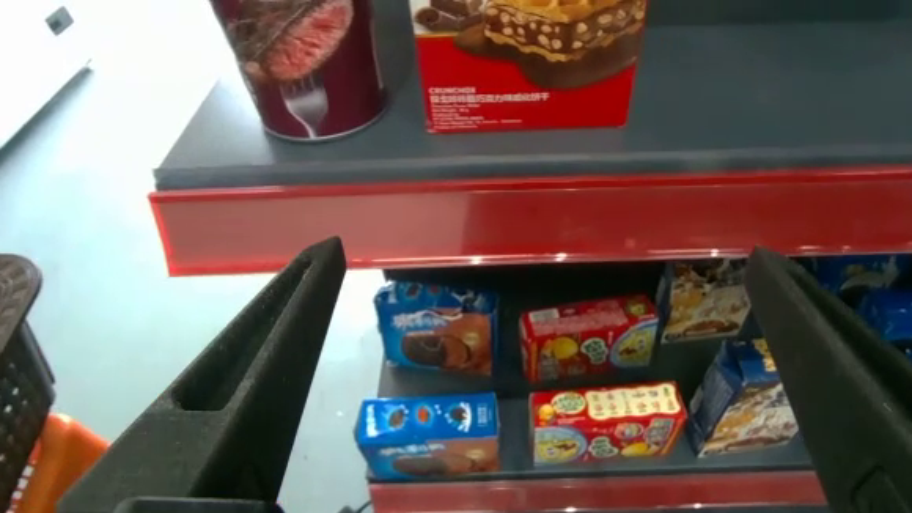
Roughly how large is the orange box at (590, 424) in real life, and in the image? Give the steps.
Real size ≈ 14.9 cm
Endpoints: (533, 429), (686, 416)
Size in the image = √((686 − 533)² + (429 − 416)²) = 154 px
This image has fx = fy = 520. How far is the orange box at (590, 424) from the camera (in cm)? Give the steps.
Distance = focal length × real size ÷ size in the image = 520 × 14.9 ÷ 154 = 50.3 cm
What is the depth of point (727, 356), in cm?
47.5
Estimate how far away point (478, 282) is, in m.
0.625
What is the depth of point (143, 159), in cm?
201.5
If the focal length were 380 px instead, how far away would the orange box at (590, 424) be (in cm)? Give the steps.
Distance = focal length × real size ÷ size in the image = 380 × 14.9 ÷ 154 = 36.8 cm
